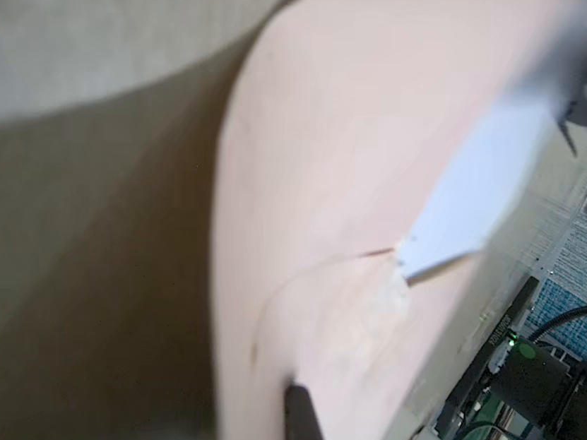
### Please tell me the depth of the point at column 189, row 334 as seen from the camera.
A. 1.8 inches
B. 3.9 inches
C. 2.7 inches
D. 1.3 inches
C

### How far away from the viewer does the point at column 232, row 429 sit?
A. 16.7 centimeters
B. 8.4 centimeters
B

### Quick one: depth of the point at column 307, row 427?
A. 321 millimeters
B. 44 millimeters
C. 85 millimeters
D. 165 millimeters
C

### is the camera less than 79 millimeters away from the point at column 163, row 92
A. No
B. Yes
B

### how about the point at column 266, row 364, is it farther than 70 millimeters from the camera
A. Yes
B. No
A

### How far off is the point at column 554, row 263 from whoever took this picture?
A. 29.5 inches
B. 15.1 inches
A

